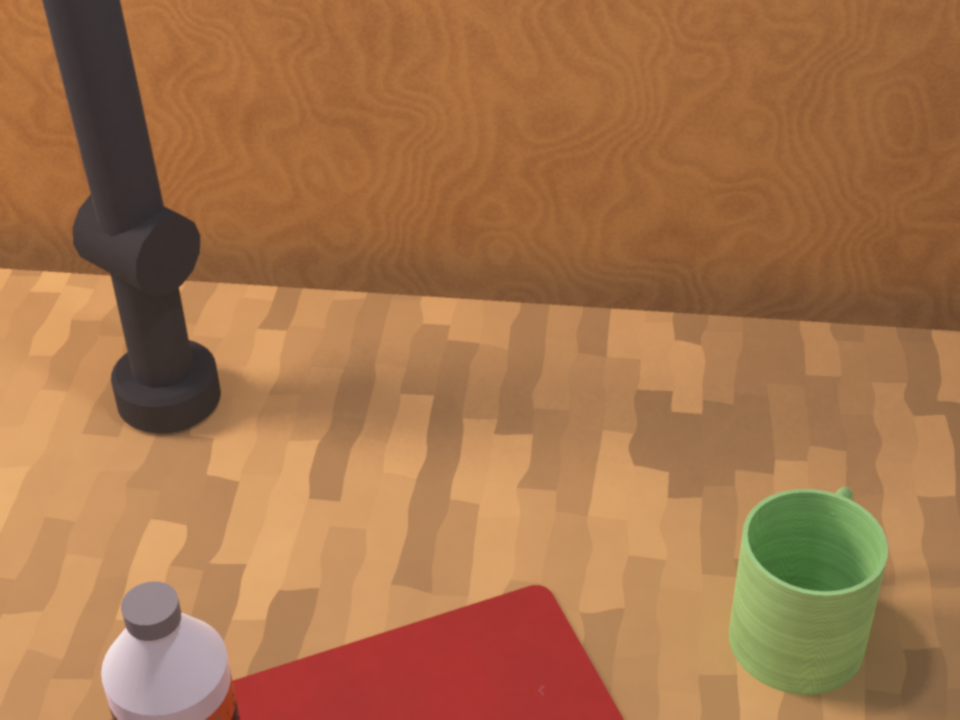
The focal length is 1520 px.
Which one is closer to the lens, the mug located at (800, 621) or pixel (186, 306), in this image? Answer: The mug located at (800, 621)
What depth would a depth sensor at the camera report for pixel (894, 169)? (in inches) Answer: About 46.6 inches
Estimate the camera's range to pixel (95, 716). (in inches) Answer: About 37.7 inches
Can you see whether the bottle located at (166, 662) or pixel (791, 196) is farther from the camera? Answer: Pixel (791, 196)
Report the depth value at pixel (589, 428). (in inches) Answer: About 45.2 inches
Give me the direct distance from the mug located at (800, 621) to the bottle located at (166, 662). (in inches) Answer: About 14.8 inches
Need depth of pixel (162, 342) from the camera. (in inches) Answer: About 43.8 inches
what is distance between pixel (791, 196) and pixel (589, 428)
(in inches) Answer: About 10.0 inches
